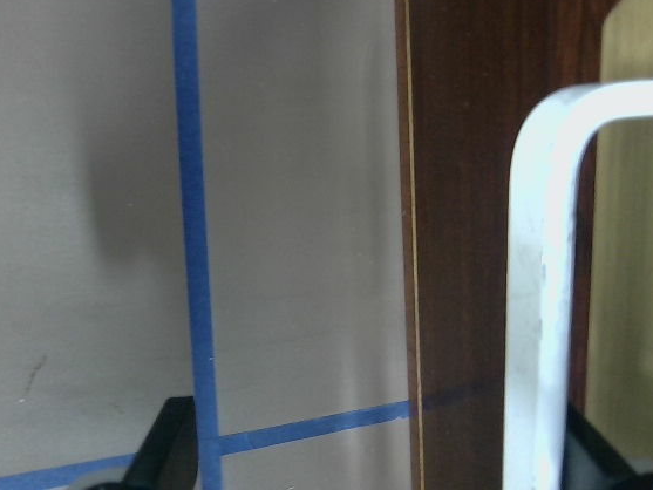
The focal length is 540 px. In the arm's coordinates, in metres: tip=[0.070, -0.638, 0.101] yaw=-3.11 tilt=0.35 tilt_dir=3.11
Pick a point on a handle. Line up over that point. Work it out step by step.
Handle: at (543, 280)
Where the gripper would land: (267, 303)
Error right in the image ≈ 0.026 m
Error up in the image ≈ 0.045 m
Image right, in the arm's axes = (cos(yaw), sin(yaw)) = (cos(-3.11), sin(-3.11)) = (-1.000, -0.032)
Image up, in the arm's axes = (-sin(yaw), cos(yaw)) = (0.032, -1.000)
Move = error right * image right + error up * image up = 0.026 * (-1.000, -0.032) + 0.045 * (0.032, -1.000) = (-0.025, -0.046) m
New position = tip + move = (0.070, -0.638) + (-0.025, -0.046) = (0.045, -0.684) m
Length of the move = sqrt((-0.025)^2 + (-0.046)^2) = 0.052 m
Already lined up (within 0.02 m)? 0.052 >= 0.02, so no
